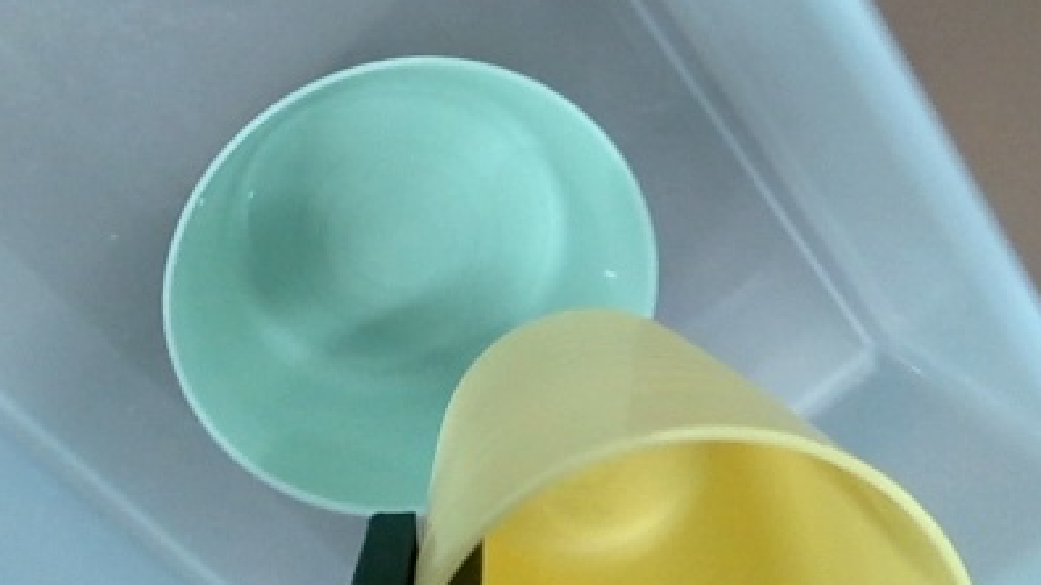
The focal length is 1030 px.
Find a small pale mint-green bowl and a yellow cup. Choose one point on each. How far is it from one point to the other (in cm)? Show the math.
Small pale mint-green bowl: at (412, 209), depth ≈ 28.6 cm
Yellow cup: at (657, 512), depth ≈ 22.0 cm
Difference across the image ≈ 8.6 cm
Depth difference = 28.6 - 22.0 = 6.6 cm
Total distance = √(difference across the image² + depth difference²) = √(8.6² + 6.6²) = 10.8 cm
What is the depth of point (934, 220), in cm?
30.0
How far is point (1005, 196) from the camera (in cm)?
32.4
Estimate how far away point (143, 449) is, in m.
0.297
